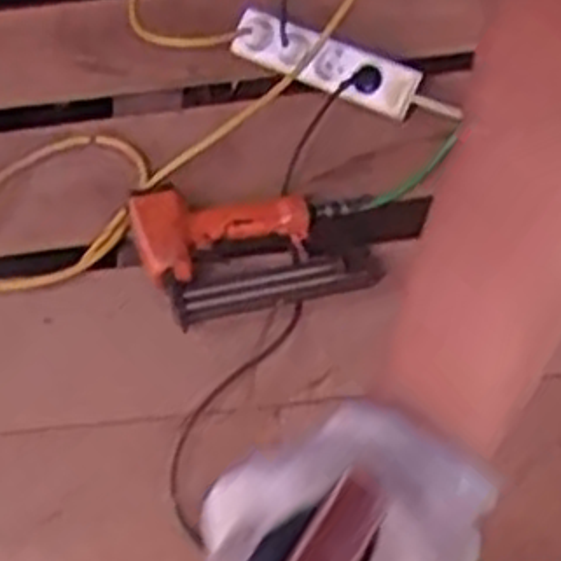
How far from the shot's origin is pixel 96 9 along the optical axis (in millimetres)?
1507

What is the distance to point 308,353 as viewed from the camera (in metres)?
1.168

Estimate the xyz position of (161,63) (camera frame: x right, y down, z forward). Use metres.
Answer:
(-0.151, -0.275, 1.439)

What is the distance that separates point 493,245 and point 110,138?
3.139ft

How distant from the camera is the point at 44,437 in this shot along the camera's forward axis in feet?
3.633

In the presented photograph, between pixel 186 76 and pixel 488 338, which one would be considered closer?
pixel 488 338

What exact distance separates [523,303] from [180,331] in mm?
764

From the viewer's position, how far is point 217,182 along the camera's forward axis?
1.367 meters

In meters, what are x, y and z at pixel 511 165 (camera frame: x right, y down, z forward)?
(0.090, -0.045, 0.449)

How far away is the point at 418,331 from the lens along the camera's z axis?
439 millimetres

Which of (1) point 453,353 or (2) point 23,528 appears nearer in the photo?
(1) point 453,353

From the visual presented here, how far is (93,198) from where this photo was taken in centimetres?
131.2

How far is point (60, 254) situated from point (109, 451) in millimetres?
278

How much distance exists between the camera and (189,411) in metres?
1.112

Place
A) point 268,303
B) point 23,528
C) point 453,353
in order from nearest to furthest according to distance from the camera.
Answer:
point 453,353
point 23,528
point 268,303

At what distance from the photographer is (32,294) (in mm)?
1200

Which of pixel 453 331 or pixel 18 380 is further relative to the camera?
pixel 18 380

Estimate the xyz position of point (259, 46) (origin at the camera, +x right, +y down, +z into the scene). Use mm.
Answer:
(-26, -289, 1402)

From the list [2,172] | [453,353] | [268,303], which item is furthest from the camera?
[2,172]

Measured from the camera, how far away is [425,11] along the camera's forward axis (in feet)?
5.148

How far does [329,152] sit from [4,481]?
52.6cm

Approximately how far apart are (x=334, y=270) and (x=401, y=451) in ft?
2.721

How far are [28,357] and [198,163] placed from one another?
0.322 meters
